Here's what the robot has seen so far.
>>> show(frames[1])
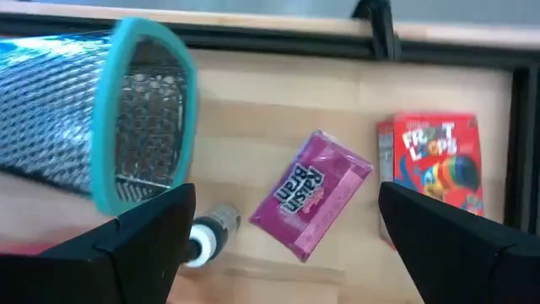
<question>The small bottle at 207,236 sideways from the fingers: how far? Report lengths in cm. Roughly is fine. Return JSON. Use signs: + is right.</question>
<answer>{"right_cm": -5}</answer>
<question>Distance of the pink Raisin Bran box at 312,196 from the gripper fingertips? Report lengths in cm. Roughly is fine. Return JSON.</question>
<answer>{"value_cm": 5}</answer>
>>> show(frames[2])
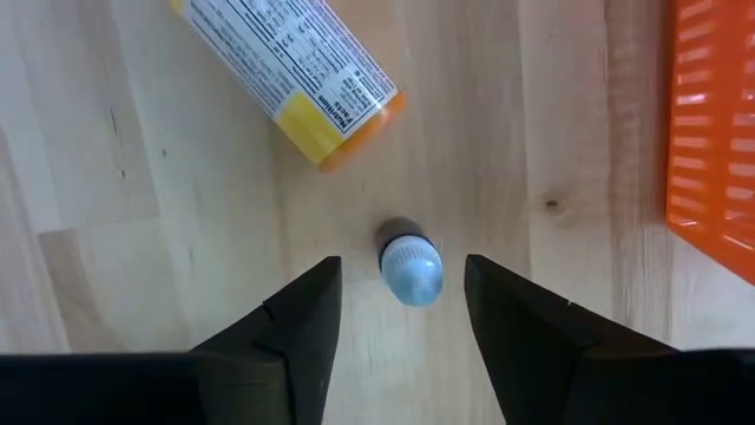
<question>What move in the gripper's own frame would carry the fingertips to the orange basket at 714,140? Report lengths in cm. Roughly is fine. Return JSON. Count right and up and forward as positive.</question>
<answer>{"right_cm": 9, "up_cm": 3, "forward_cm": 2}</answer>
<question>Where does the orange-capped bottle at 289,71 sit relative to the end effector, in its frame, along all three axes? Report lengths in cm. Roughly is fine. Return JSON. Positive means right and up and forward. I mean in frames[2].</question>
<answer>{"right_cm": -3, "up_cm": 5, "forward_cm": 1}</answer>
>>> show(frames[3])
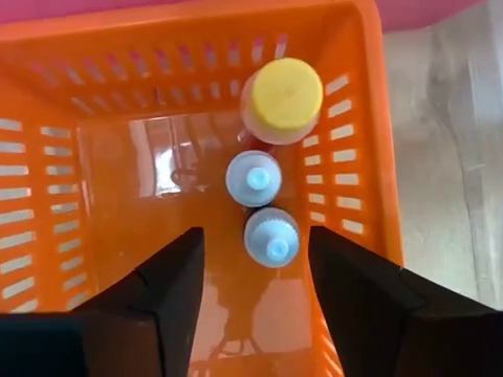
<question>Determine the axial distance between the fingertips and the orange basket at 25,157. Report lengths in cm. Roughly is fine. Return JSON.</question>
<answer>{"value_cm": 1}</answer>
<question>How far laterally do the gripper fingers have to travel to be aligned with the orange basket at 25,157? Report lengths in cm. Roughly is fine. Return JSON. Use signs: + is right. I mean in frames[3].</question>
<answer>{"right_cm": -8}</answer>
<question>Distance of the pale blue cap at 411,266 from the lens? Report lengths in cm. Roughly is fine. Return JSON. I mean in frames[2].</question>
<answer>{"value_cm": 11}</answer>
